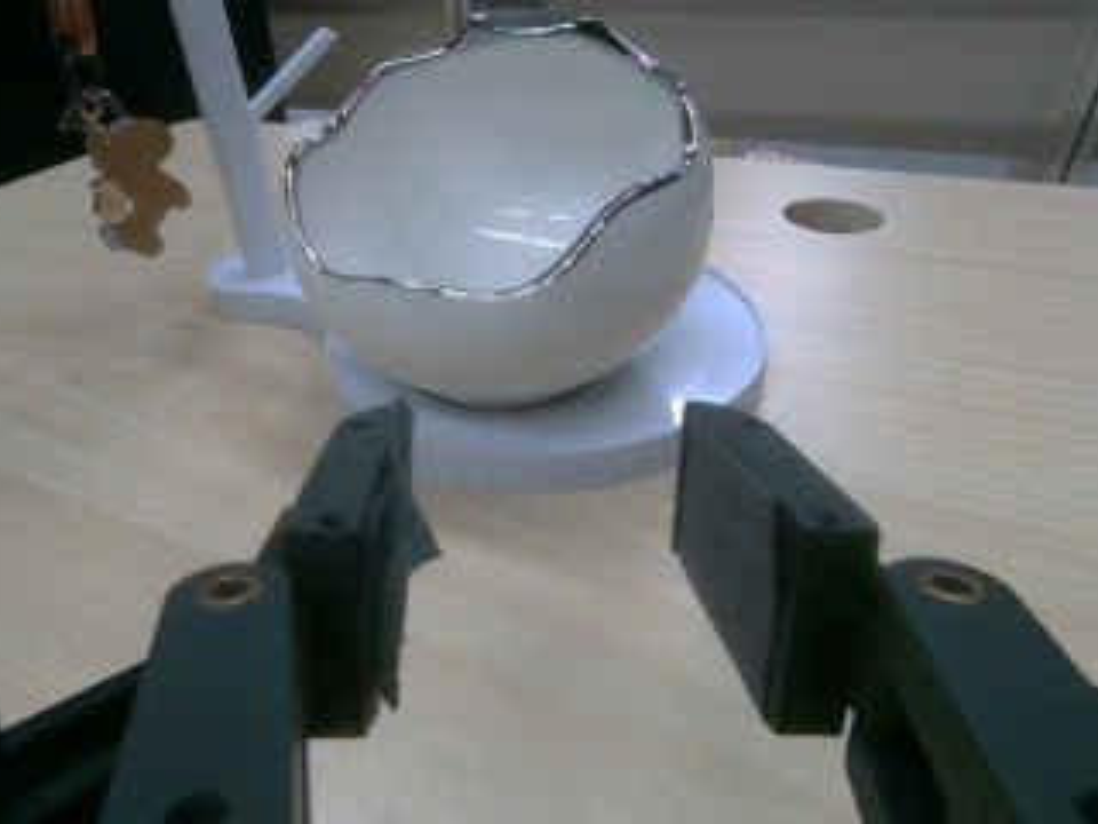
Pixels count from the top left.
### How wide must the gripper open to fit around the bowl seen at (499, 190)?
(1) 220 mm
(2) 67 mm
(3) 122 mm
3

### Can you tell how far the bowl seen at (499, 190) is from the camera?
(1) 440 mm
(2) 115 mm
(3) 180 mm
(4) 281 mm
4

